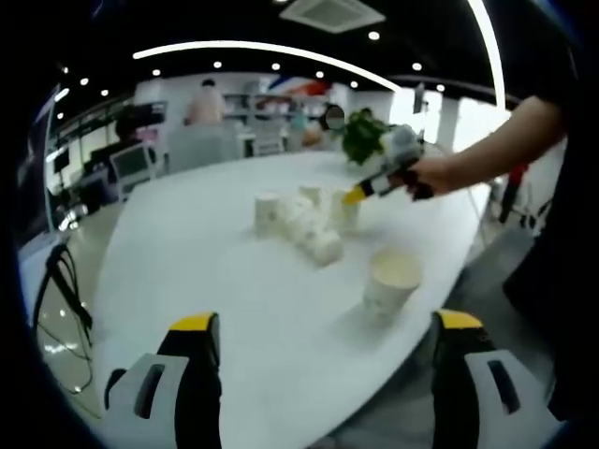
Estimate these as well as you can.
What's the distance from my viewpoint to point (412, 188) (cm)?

about 35.0 centimetres

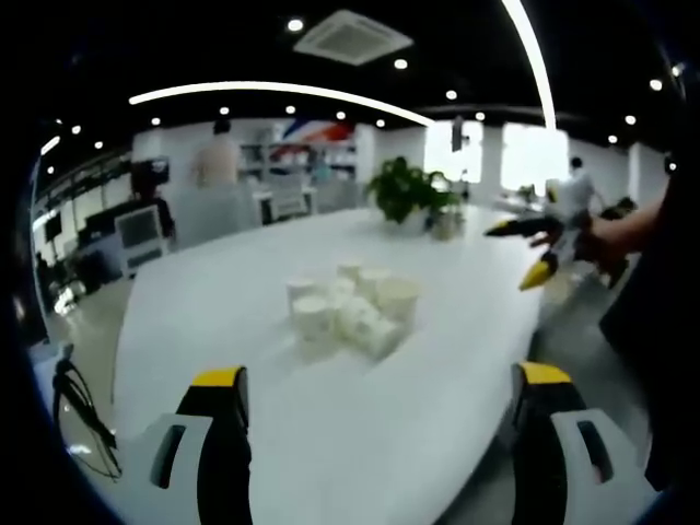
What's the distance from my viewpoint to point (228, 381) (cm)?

about 7.9 centimetres

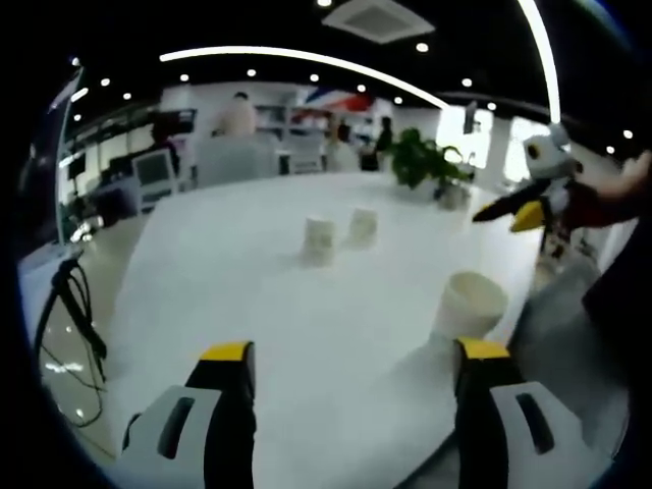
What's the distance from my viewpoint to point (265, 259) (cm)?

about 40.0 centimetres

